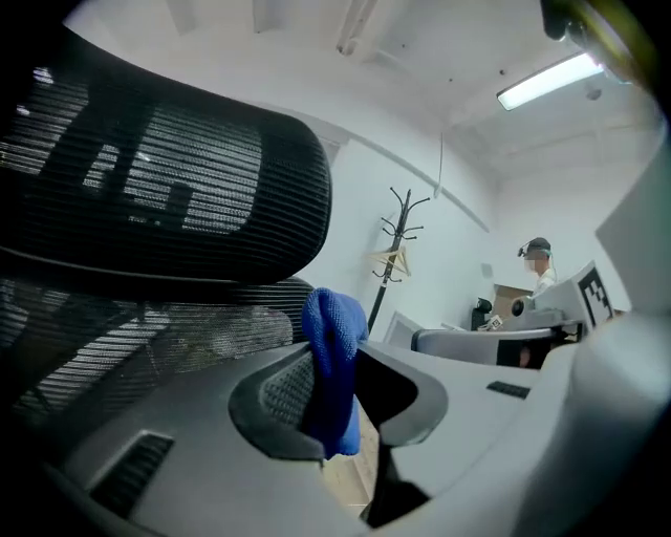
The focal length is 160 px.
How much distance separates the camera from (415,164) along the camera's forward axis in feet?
4.272

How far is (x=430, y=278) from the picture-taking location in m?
1.509

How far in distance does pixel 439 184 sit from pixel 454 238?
640 mm

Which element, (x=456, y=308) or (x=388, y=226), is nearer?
(x=388, y=226)

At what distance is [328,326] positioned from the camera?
88 mm

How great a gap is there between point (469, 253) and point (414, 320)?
3.784ft

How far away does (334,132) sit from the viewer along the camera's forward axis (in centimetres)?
117.2

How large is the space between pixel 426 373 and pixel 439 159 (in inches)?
84.16

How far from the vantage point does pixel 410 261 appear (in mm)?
1423

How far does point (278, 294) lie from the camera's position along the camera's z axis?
0.508 feet

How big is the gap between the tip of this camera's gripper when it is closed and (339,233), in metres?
1.182

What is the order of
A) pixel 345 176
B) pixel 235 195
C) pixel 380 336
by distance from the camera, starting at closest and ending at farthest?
pixel 235 195 < pixel 345 176 < pixel 380 336

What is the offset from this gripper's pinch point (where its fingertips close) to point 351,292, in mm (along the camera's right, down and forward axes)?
(144, 169, 1204)

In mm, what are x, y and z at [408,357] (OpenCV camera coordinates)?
(38, 46, 69)

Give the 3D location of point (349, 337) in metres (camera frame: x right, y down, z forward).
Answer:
(0.009, 0.041, 0.085)

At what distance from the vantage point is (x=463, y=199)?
1.512 meters

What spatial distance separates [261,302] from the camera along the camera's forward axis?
0.143 metres

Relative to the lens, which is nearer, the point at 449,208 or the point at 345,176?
the point at 345,176

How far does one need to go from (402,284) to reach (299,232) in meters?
1.496

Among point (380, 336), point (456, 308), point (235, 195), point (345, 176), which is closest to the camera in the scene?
point (235, 195)

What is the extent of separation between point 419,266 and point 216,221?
1663 millimetres

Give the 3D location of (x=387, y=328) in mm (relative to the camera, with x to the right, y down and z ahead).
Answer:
(519, 611, 1426)

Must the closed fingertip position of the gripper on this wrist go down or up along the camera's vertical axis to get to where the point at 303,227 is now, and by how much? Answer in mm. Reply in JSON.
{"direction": "up", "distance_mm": 78}

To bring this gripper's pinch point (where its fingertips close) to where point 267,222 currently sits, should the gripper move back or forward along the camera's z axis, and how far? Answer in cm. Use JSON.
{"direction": "back", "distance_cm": 2.0}

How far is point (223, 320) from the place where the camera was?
0.116 m

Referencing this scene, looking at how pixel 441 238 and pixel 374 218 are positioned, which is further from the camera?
pixel 441 238
